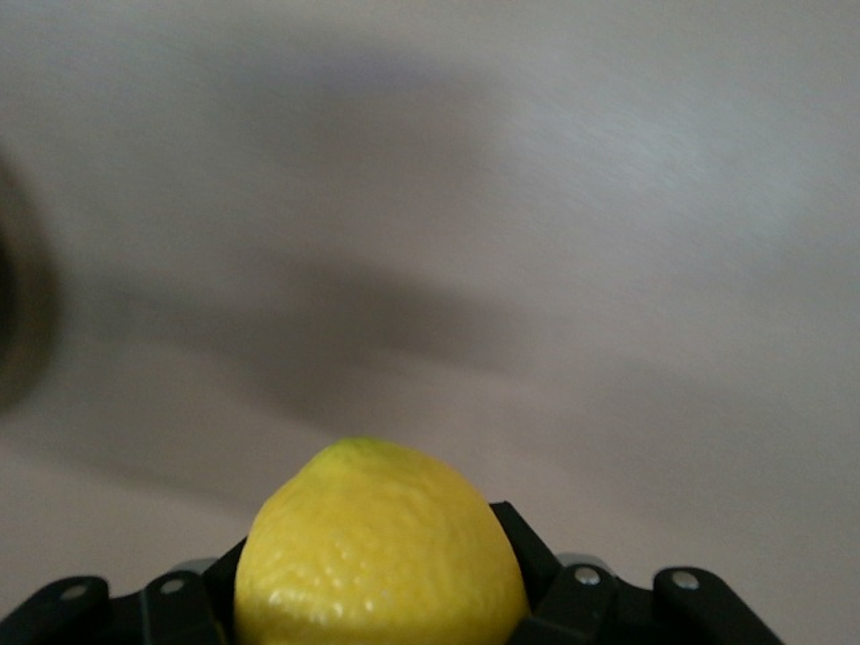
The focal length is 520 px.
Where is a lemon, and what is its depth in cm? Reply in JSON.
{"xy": [378, 547], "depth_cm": 9.4}
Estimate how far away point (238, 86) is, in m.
0.211
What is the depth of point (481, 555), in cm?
10.2
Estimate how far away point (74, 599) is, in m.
0.101
